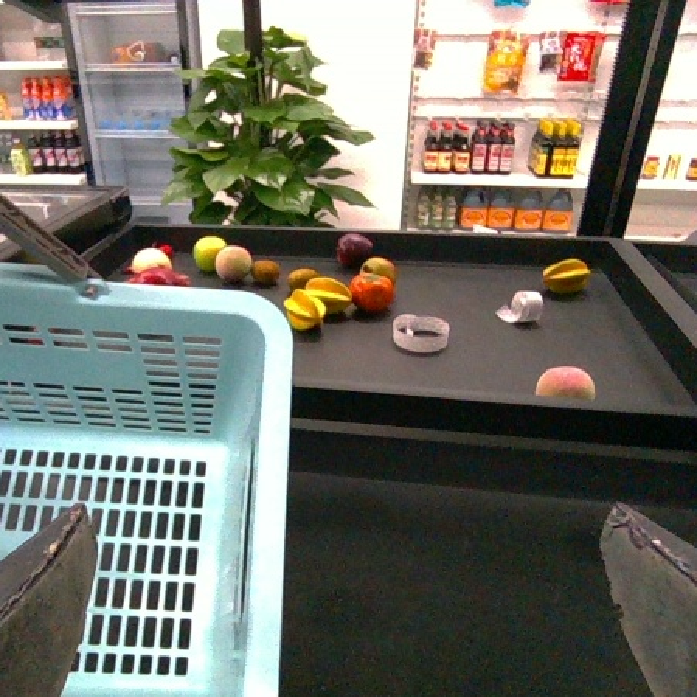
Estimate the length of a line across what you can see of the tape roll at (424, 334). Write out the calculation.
Physical size: about 9.4 cm
Opposite edges: (393, 331), (447, 337)
Apparent size = sqrt((447 - 393)^2 + (337 - 331)^2) = 54 px
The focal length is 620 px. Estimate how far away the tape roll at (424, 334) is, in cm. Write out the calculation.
Distance = focal length * physical size / apparent size = 620 * 9.4 / 54 = 107.9 cm
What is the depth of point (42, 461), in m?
0.504
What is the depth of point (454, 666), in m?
0.561
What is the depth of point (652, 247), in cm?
134.3
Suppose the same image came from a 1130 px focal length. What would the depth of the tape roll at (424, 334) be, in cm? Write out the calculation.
Distance = focal length * physical size / apparent size = 1130 * 9.4 / 54 = 196.7 cm
